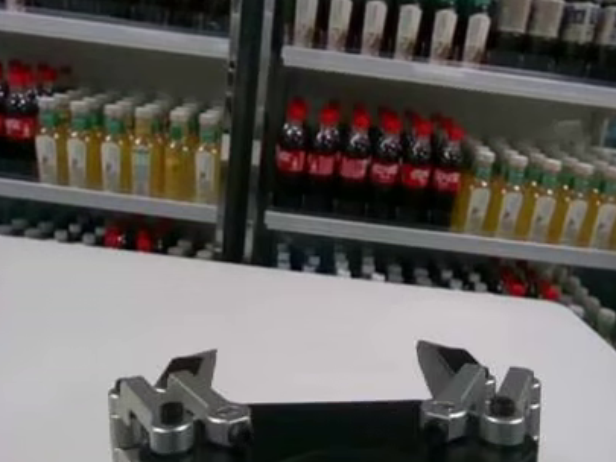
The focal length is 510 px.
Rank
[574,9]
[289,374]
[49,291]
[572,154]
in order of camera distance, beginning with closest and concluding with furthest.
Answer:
1. [289,374]
2. [49,291]
3. [574,9]
4. [572,154]

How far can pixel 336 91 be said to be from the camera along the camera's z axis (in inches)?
53.36

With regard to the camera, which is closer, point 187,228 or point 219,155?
point 219,155

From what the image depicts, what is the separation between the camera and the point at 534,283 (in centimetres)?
125.8

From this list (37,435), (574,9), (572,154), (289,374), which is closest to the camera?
(37,435)

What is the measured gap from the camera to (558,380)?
0.49 m

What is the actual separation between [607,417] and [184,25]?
104.2 centimetres

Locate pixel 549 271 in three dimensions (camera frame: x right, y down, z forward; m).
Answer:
(0.643, 0.107, 1.332)

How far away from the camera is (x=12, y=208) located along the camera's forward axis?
4.503 feet

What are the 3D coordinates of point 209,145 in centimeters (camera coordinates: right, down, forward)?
(-22.2, -19.2, 114.2)

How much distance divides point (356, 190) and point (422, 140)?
0.18 m

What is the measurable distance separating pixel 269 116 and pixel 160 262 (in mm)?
549

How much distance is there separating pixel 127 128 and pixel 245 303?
0.76 m

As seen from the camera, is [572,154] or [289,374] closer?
[289,374]

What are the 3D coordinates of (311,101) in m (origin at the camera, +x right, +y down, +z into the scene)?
(0.008, -0.346, 1.359)

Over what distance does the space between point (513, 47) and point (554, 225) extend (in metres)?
0.41

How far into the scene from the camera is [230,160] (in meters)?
1.02

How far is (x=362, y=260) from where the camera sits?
130.6 centimetres

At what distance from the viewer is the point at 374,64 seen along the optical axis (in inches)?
41.87

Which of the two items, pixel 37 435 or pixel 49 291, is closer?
pixel 37 435

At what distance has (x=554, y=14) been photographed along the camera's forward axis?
1053mm

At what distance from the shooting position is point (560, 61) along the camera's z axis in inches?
43.12

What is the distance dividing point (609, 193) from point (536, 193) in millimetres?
168
